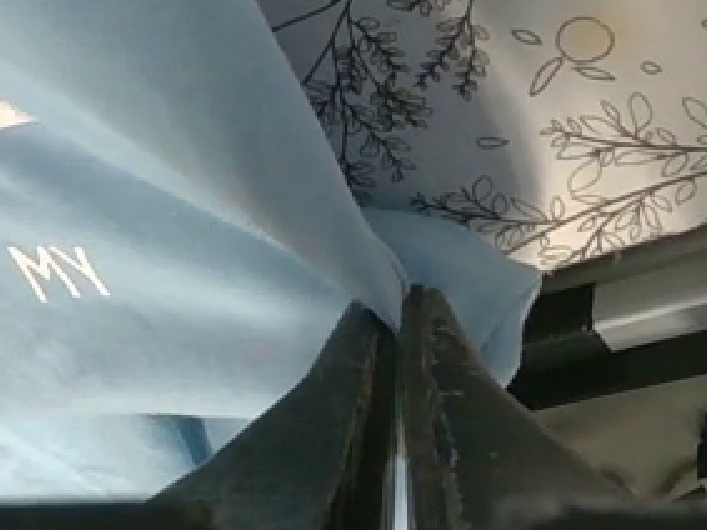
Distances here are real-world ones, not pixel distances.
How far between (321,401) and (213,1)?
7.9 cm

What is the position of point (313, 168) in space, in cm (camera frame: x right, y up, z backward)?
(-0.6, 1.5, -16.4)

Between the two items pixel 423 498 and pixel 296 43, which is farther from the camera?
pixel 296 43

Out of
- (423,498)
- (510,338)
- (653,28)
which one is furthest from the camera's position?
(510,338)

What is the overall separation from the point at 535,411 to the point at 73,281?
9.8 cm

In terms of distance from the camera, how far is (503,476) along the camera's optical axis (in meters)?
0.083

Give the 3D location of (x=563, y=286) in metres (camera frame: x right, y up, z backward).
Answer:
(0.042, -0.004, -0.217)

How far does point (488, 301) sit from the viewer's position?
19.8cm

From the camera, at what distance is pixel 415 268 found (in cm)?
19.9

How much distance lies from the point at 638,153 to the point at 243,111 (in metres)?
0.069

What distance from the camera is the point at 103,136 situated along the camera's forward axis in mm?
185

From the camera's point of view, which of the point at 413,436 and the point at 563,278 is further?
the point at 563,278

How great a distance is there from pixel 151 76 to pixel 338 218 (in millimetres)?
37

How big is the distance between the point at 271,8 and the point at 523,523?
0.514ft

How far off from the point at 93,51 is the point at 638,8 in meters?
0.086

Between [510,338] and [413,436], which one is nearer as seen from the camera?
[413,436]

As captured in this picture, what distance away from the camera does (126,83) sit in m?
0.171

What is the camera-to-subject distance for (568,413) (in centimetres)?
22.5

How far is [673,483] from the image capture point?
23.5 centimetres

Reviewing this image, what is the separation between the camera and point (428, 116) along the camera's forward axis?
19.0 centimetres

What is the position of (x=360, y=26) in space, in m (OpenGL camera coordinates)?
(0.001, 0.040, -0.180)

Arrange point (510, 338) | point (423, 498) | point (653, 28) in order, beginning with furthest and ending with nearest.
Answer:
point (510, 338) > point (653, 28) > point (423, 498)

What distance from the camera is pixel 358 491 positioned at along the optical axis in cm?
8.1
